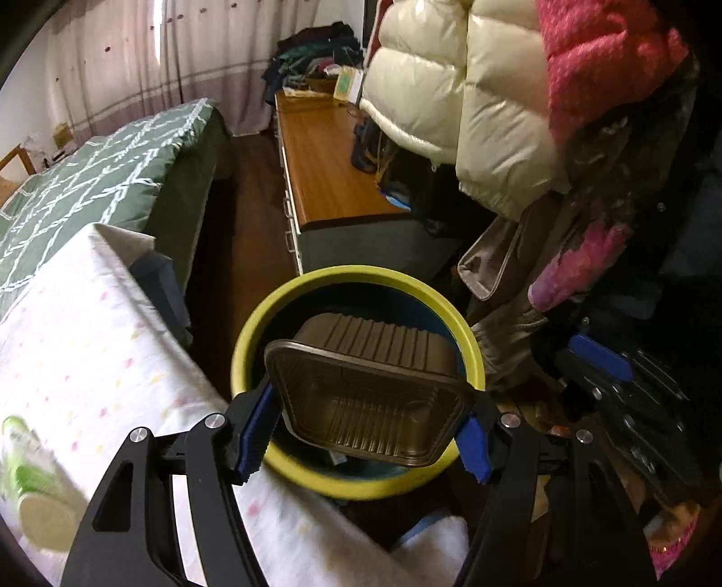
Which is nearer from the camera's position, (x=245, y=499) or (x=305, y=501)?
(x=245, y=499)

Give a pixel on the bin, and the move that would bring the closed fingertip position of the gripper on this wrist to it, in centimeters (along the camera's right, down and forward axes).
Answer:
(289, 307), offset (-7.2, -2.5, 16.0)

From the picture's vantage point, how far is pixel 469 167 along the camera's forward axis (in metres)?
0.252

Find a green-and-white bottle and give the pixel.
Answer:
(27, 479)

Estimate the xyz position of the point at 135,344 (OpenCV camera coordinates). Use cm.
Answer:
(-18.4, 3.8, 17.4)

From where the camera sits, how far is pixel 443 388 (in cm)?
7.6

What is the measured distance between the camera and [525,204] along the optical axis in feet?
0.839

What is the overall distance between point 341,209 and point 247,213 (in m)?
1.202

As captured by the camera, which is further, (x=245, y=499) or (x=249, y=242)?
(x=249, y=242)

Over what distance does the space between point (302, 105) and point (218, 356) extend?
4.143ft

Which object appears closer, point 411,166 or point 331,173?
point 411,166

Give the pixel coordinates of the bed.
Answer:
(90, 181)

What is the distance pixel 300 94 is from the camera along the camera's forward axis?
1.294 meters

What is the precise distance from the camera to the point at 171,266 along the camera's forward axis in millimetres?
436

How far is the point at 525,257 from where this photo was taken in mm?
309

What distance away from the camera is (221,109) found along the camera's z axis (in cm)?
195.1

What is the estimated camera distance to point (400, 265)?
71.7cm

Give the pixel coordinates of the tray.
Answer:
[370,402]

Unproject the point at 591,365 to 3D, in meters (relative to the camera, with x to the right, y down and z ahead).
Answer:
(0.146, 0.042, 0.124)

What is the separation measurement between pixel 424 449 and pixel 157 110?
3099 millimetres

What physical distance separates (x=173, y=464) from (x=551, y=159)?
33.4 cm
